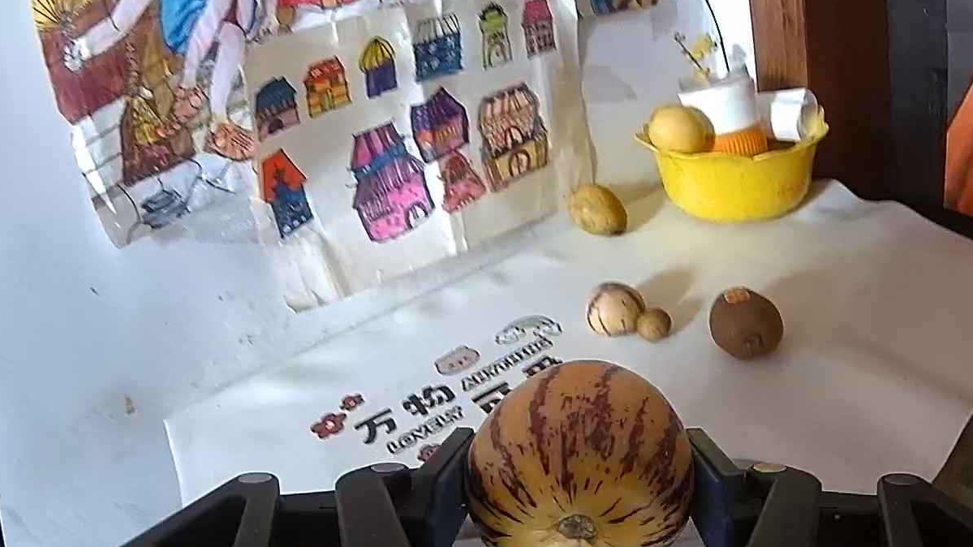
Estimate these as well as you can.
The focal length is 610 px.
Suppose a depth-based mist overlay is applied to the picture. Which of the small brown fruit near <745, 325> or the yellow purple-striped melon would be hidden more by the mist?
the small brown fruit
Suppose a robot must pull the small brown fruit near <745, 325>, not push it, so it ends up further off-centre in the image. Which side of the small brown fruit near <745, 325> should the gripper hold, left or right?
right
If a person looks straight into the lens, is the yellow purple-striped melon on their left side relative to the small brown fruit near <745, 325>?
no
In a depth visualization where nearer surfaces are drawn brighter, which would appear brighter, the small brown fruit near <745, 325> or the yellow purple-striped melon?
the yellow purple-striped melon
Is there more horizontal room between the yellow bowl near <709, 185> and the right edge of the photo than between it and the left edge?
no
